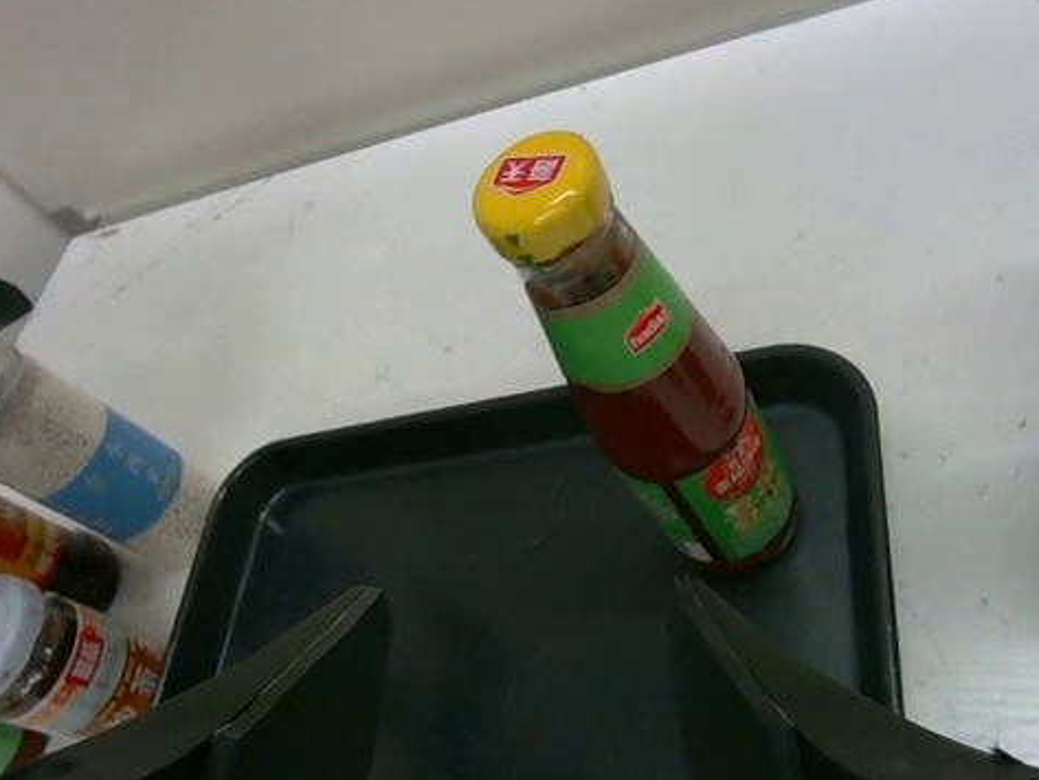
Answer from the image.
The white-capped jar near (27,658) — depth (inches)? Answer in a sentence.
The range from the camera to the white-capped jar near (27,658) is 14.9in.

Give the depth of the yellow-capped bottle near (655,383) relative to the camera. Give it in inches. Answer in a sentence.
In this image, the depth of the yellow-capped bottle near (655,383) is roughly 9.6in.

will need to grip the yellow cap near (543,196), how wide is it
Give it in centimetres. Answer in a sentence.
Measured across, the yellow cap near (543,196) comes to 3.2cm.

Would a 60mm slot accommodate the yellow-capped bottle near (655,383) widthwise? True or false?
True.

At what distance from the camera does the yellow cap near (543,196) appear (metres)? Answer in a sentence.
From where the picture was taken, the yellow cap near (543,196) is about 0.200m away.

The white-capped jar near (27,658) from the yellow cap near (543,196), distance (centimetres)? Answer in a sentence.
The Euclidean distance from the white-capped jar near (27,658) to the yellow cap near (543,196) measures 32.4cm.

